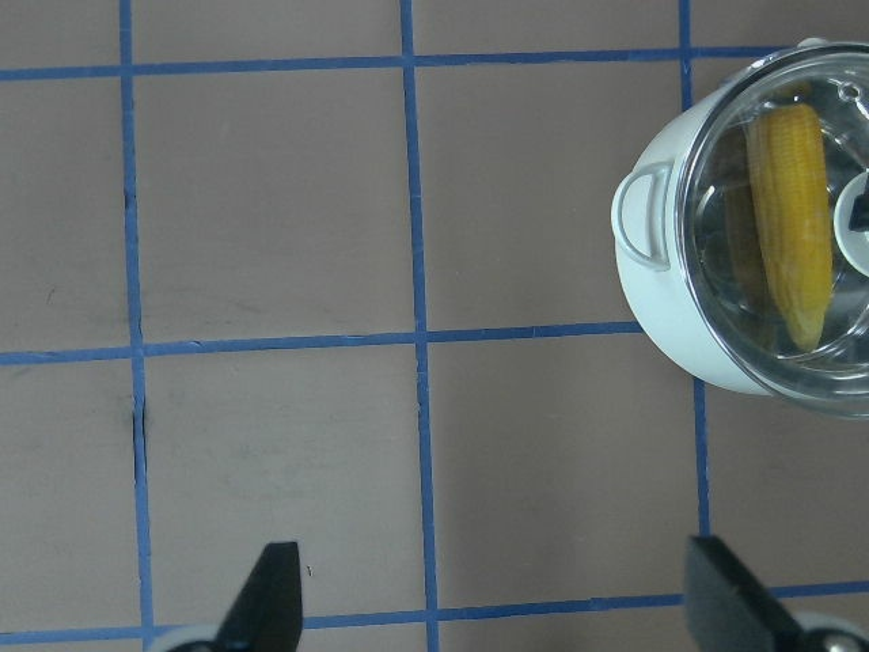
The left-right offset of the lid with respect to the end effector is 237 millimeters to the right.
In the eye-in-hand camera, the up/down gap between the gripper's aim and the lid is 122 millimeters up.
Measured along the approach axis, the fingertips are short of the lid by 319 millimeters.
